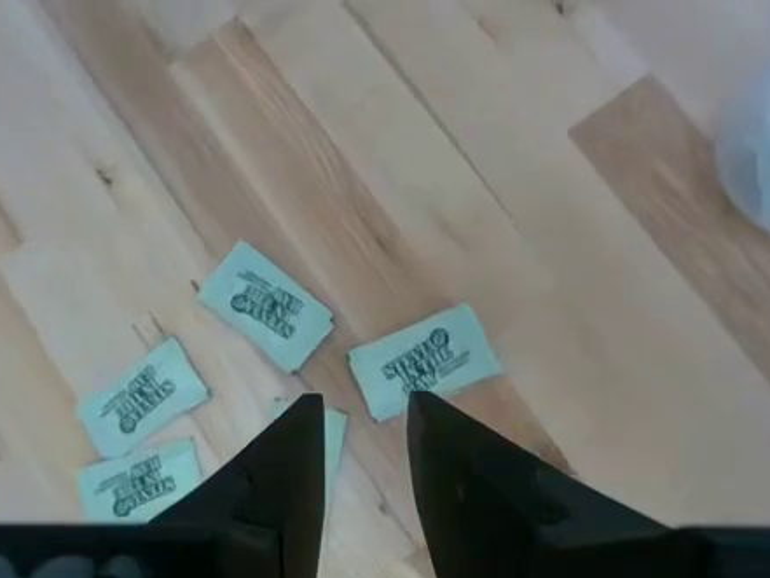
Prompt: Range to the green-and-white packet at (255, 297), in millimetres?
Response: Approx. 268 millimetres

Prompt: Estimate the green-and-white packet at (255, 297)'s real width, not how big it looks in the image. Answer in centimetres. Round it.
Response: Approx. 3 centimetres

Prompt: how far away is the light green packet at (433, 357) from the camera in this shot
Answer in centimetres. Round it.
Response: Approx. 25 centimetres

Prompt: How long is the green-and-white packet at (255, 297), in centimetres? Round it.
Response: Approx. 6 centimetres

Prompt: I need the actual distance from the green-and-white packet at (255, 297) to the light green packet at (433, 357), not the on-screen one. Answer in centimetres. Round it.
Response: Approx. 9 centimetres

